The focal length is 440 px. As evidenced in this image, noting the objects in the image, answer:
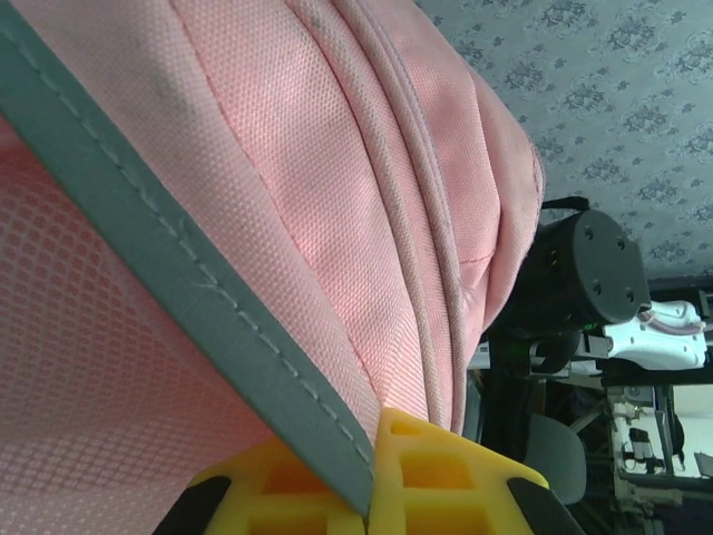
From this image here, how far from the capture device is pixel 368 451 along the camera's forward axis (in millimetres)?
61

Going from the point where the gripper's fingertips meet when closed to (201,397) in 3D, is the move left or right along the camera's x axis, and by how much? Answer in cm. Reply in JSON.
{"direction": "left", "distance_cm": 3.2}

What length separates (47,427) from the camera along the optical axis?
3.20 inches

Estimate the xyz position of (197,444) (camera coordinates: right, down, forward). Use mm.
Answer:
(-33, 35, 87)

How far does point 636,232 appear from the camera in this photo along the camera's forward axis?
70.1 cm

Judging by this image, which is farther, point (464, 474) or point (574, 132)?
point (574, 132)

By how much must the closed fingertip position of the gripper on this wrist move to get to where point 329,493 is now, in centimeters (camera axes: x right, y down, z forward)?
(-0.6, -0.4, -3.4)

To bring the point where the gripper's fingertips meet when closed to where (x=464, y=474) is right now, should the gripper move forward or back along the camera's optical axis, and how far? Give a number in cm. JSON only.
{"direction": "back", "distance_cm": 2.6}

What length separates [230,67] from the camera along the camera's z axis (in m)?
0.078

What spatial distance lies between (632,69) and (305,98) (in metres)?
0.632

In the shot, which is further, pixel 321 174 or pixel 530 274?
pixel 530 274

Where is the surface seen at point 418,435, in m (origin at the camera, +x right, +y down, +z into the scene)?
(0.010, 0.029, 0.076)

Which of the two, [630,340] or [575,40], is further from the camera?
[575,40]

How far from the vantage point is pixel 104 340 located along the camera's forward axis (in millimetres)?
81

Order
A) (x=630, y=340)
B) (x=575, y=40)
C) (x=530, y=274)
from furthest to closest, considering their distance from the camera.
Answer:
(x=575, y=40) → (x=630, y=340) → (x=530, y=274)

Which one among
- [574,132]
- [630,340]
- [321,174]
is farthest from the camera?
[574,132]

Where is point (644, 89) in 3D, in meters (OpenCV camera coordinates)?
(0.372, -0.235, 0.569)

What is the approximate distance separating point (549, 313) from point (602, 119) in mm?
520

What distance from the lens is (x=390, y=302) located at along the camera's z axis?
9.7 centimetres

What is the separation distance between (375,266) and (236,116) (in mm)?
41

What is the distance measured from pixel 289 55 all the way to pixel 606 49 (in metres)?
0.617

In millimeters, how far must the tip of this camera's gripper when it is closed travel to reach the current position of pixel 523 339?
209

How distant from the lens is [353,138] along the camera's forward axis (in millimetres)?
98

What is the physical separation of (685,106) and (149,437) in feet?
2.345

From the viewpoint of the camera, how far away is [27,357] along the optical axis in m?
0.079

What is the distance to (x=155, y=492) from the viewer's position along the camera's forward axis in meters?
0.087
